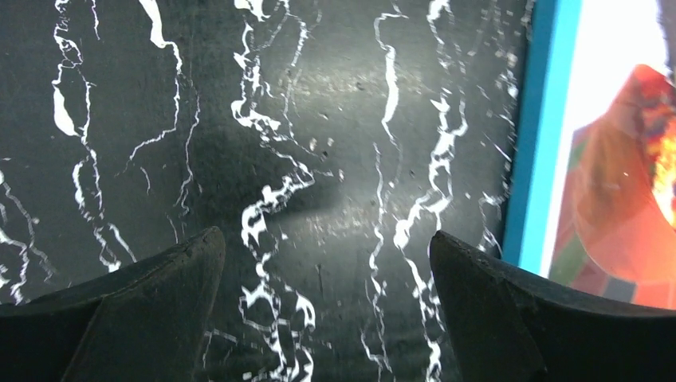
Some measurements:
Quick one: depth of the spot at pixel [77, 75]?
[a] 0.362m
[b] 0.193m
b
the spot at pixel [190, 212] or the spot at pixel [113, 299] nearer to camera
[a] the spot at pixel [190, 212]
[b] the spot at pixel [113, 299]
b
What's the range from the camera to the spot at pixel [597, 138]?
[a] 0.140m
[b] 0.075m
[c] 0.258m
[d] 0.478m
c
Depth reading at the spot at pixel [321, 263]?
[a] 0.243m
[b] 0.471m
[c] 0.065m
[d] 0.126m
a
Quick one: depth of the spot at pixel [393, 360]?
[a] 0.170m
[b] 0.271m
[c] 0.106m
b
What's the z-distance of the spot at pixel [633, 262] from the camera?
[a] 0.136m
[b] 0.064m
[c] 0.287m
c
